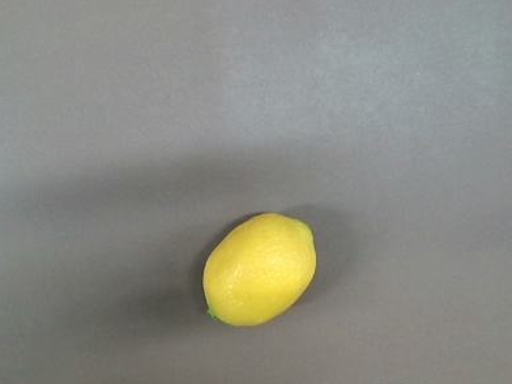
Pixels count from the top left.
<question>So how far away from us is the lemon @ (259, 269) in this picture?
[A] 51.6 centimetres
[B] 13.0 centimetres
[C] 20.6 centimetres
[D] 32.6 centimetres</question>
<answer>D</answer>
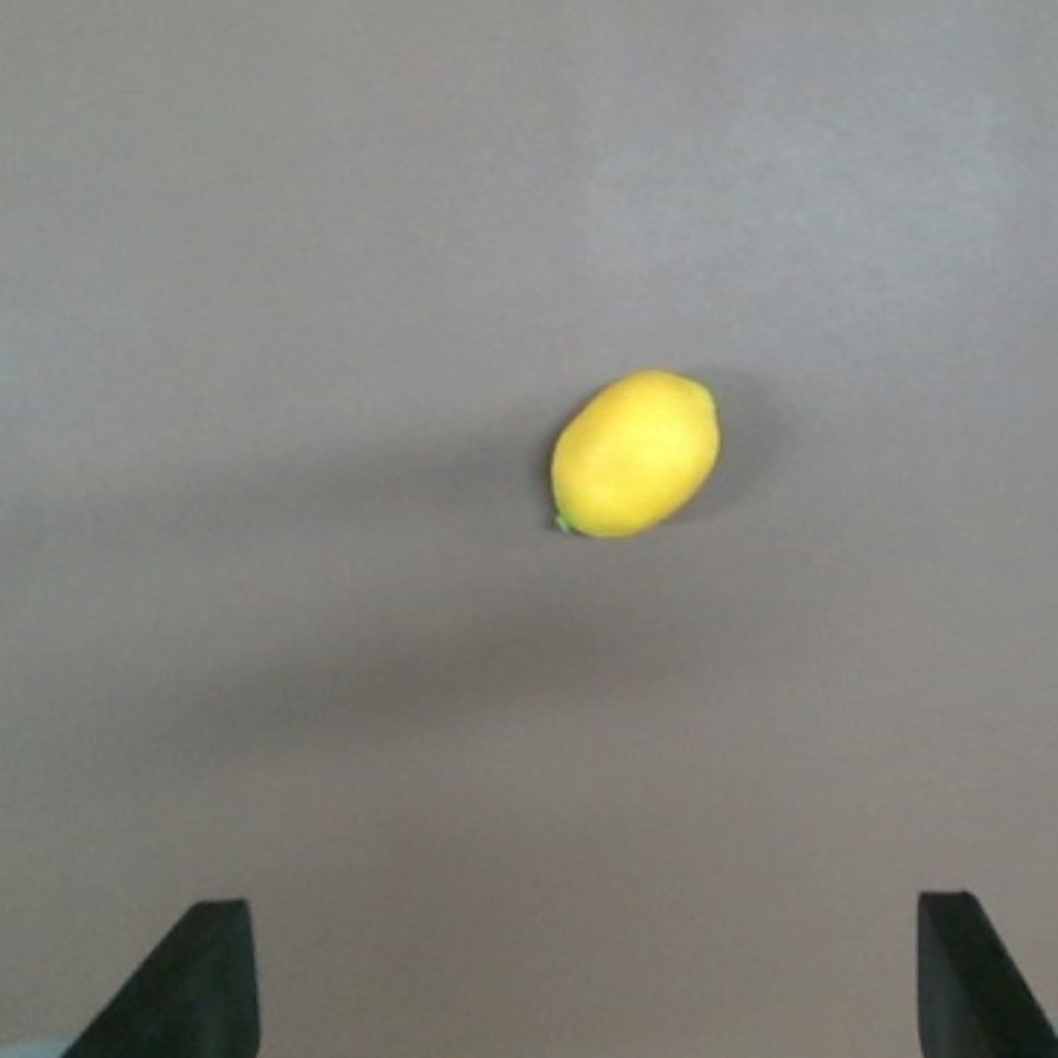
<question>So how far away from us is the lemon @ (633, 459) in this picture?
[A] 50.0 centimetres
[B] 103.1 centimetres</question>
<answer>A</answer>
